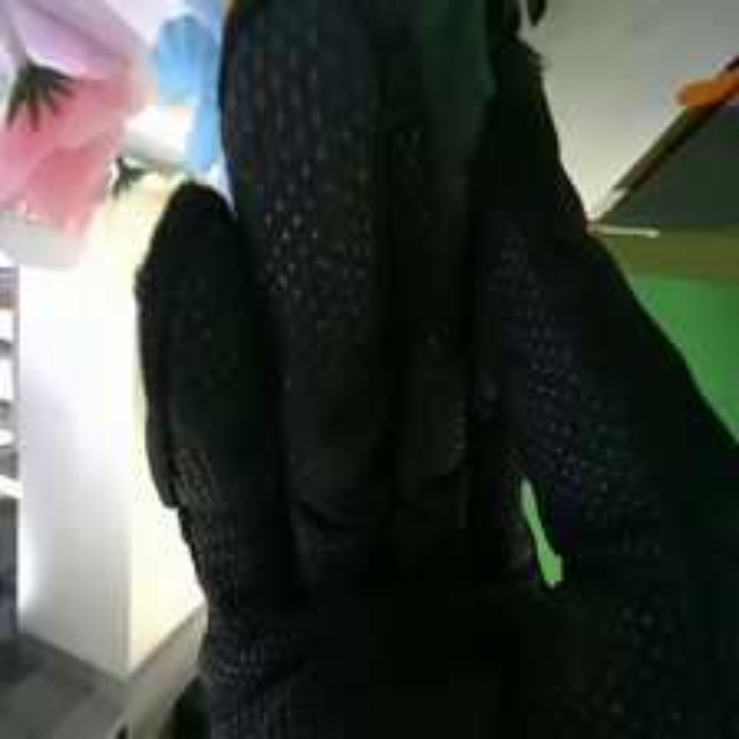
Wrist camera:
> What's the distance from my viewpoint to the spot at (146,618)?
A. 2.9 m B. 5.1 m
A
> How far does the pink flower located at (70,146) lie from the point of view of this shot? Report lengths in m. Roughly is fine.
0.1 m
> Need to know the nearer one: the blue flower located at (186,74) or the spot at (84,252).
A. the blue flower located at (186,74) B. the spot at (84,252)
A
